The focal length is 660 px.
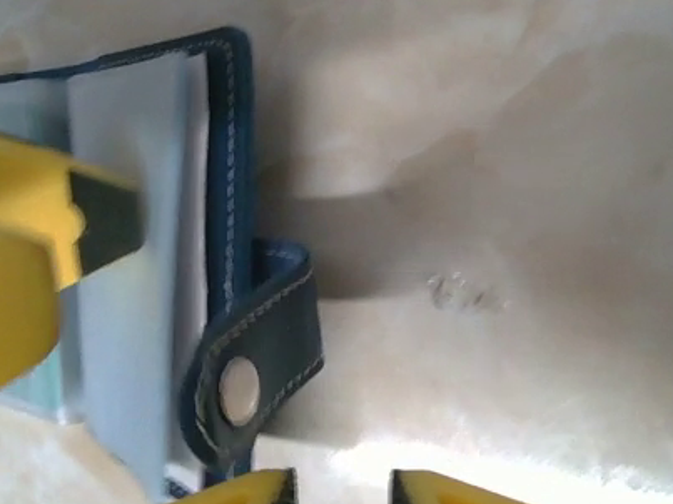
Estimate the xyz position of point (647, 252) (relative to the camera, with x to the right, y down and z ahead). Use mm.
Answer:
(53, 0, 110)

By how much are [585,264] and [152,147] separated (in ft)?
0.292

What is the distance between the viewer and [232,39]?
0.125 m

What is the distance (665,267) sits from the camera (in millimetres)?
109

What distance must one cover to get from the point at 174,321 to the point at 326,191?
43 millimetres

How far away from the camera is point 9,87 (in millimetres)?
186

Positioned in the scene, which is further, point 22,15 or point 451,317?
point 22,15

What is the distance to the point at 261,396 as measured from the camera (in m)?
0.113

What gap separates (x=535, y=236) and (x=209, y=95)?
6.7cm

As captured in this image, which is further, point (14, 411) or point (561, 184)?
point (14, 411)

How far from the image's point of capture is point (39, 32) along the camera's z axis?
0.623 feet

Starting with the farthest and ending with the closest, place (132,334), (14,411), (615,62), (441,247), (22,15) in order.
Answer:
(14,411) > (22,15) > (132,334) > (441,247) > (615,62)

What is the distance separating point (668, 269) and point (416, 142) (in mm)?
51

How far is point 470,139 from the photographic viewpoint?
125mm

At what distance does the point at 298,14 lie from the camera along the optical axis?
5.58 inches

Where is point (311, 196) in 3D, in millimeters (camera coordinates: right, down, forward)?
(-5, -12, 146)

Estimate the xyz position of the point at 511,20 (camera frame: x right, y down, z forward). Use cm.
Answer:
(3.2, -4.2, 11.8)

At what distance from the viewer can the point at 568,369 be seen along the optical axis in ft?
0.394

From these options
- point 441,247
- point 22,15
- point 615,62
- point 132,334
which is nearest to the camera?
point 615,62

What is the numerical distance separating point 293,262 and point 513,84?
5.2 cm

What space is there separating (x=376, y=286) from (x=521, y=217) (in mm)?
35

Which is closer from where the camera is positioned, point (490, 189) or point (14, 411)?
point (490, 189)

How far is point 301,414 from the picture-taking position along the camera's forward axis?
155 mm
